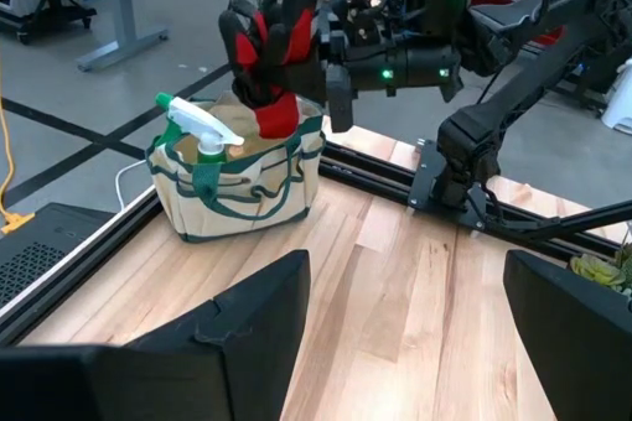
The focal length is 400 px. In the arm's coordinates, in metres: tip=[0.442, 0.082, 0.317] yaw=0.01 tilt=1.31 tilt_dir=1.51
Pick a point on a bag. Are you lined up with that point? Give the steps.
Bag: pixel (245, 193)
Going straight down, the gripper lands: below the image
Offset right in the image ≈ -0.108 m
Offset up in the image ≈ 0.287 m
Image right, in the arm's axes = (cos(yaw), sin(yaw)) = (cos(0.01), sin(0.01)) = (1.000, 0.010)
Image up, in the arm's axes = (-sin(yaw), cos(yaw)) = (-0.010, 1.000)
Move = offset right × image right + offset up × image up = -0.108 × (1.000, 0.010) + 0.287 × (-0.010, 1.000) = (-0.111, 0.286) m
Target = tip + move = (0.442, 0.082) + (-0.111, 0.286) = (0.331, 0.368) m
Distance to move = √((-0.111)² + 0.286²) = 0.307 m
Lined up (within 0.02 m)? 0.307 ≥ 0.02, so no
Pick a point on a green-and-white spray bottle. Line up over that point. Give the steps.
Green-and-white spray bottle: pixel (193, 119)
Going straight down, the gripper lands: below the image
Offset right in the image ≈ -0.171 m
Offset up in the image ≈ 0.310 m
Image right, in the arm's axes = (cos(yaw), sin(yaw)) = (cos(0.01), sin(0.01)) = (1.000, 0.010)
Image up, in the arm's axes = (-sin(yaw), cos(yaw)) = (-0.010, 1.000)
Move = offset right × image right + offset up × image up = -0.171 × (1.000, 0.010) + 0.310 × (-0.010, 1.000) = (-0.174, 0.308) m
Target = tip + move = (0.442, 0.082) + (-0.174, 0.308) = (0.268, 0.390) m
Distance to move = √((-0.174)² + 0.308²) = 0.354 m
Lined up already (within 0.02 m)? 0.354 ≥ 0.02, so no
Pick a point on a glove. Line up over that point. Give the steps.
Glove: pixel (270, 43)
Going straight down, the gripper lands: below the image
Offset right in the image ≈ -0.103 m
Offset up in the image ≈ 0.323 m
Image right, in the arm's axes = (cos(yaw), sin(yaw)) = (cos(0.01), sin(0.01)) = (1.000, 0.010)
Image up, in the arm's axes = (-sin(yaw), cos(yaw)) = (-0.010, 1.000)
Move = offset right × image right + offset up × image up = -0.103 × (1.000, 0.010) + 0.323 × (-0.010, 1.000) = (-0.106, 0.322) m
Target = tip + move = (0.442, 0.082) + (-0.106, 0.322) = (0.336, 0.404) m
Distance to move = √((-0.106)² + 0.322²) = 0.339 m
Lined up already (within 0.02 m)? 0.339 ≥ 0.02, so no
